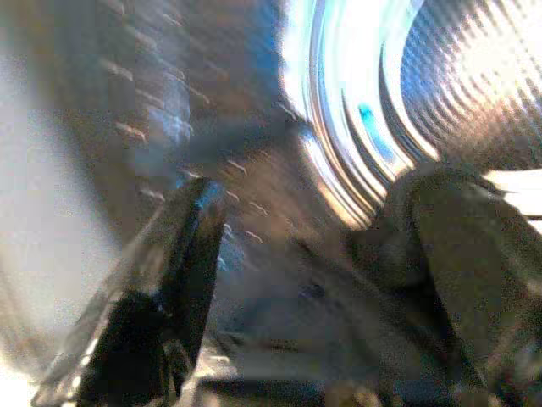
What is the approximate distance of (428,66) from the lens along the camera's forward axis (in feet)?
1.568

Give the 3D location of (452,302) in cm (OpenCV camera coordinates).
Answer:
(4.0, 2.2, 7.5)

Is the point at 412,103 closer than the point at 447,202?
No

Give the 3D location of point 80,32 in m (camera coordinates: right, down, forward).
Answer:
(-0.138, -0.121, 0.246)

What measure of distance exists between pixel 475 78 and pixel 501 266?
1.601ft

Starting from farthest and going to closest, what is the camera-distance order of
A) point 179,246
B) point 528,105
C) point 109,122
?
point 528,105
point 109,122
point 179,246

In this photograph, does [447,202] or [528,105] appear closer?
[447,202]

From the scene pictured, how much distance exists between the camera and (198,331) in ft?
0.232

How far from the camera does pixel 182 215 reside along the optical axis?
0.070 metres

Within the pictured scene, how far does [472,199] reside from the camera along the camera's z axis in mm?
73

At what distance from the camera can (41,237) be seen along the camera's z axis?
0.691 ft

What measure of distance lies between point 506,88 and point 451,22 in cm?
11.1

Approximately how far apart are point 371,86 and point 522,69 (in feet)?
0.607

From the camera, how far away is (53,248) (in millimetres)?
214

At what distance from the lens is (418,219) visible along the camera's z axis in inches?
3.51

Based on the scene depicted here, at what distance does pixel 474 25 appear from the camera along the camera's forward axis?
17.20 inches

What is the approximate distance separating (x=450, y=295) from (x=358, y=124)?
479 millimetres

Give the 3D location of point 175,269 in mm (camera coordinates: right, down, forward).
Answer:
(-17, 12, 61)

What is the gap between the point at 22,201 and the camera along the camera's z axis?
8.08 inches

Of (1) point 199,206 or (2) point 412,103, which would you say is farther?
(2) point 412,103

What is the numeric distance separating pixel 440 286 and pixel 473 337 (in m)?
0.014

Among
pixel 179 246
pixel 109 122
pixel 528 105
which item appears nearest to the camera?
pixel 179 246

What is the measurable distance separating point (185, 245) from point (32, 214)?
0.194m
